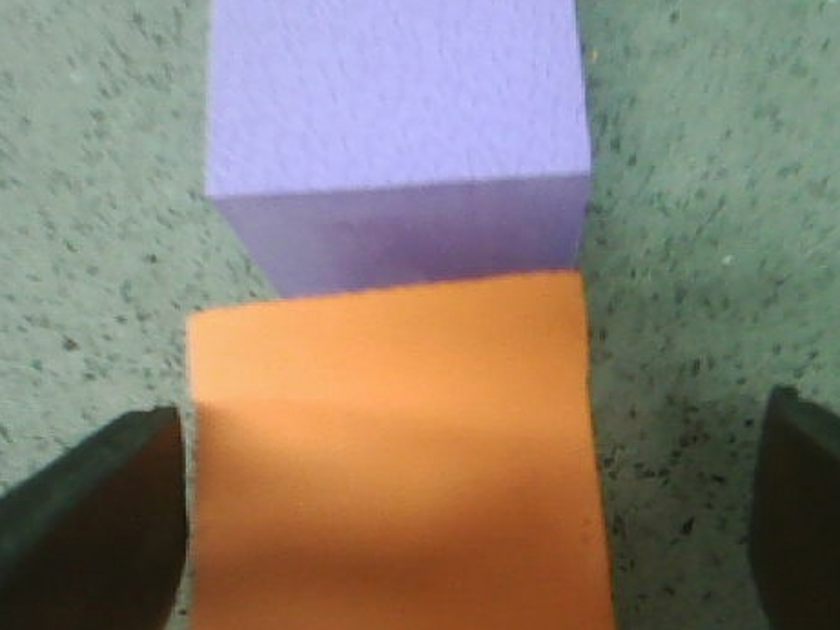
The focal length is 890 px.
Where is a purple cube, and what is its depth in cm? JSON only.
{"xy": [399, 122], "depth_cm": 14.1}
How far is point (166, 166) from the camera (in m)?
0.209
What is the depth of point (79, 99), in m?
0.217
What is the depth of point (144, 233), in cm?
20.3
